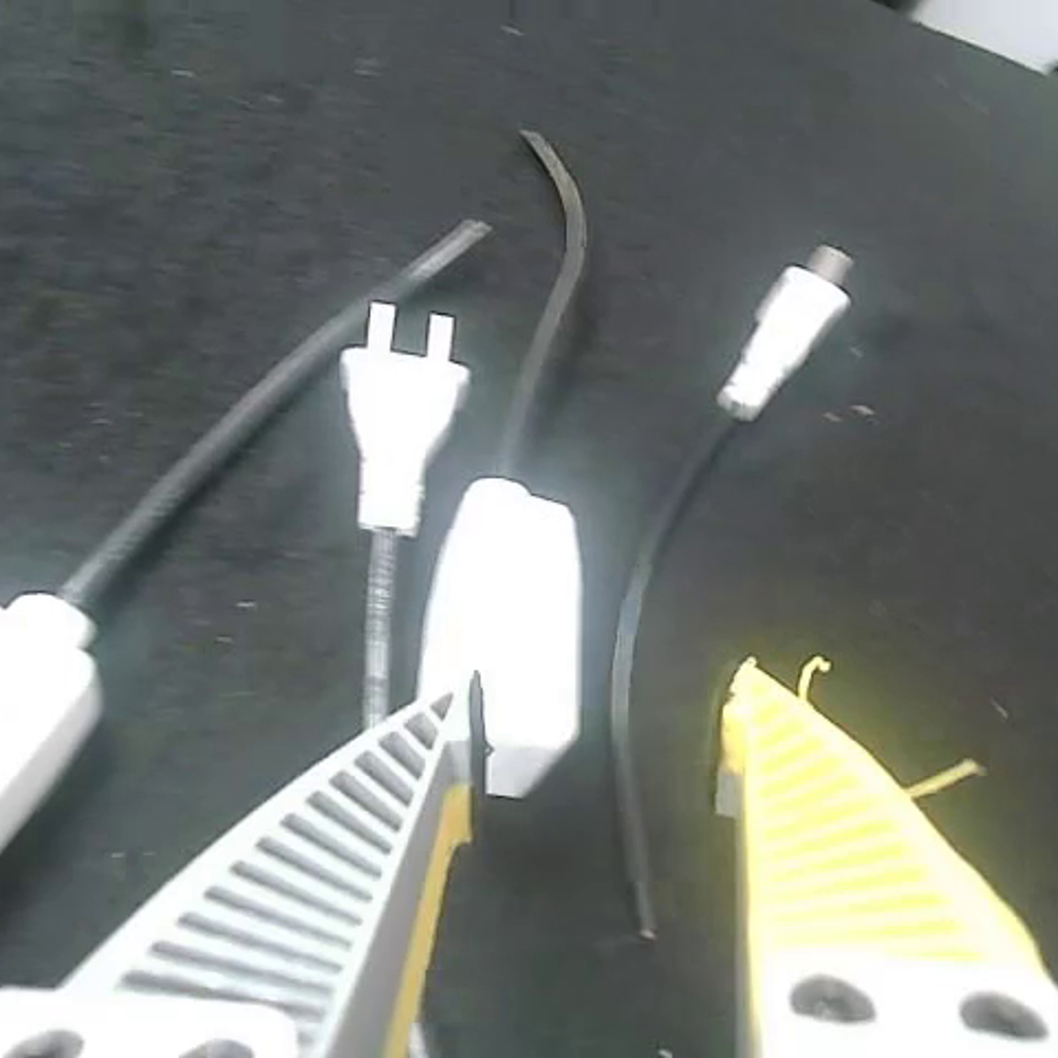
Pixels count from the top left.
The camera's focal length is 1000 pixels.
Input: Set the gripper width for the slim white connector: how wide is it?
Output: About 17 mm.
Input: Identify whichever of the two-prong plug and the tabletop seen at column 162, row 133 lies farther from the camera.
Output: The tabletop.
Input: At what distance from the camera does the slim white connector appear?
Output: About 258 mm.
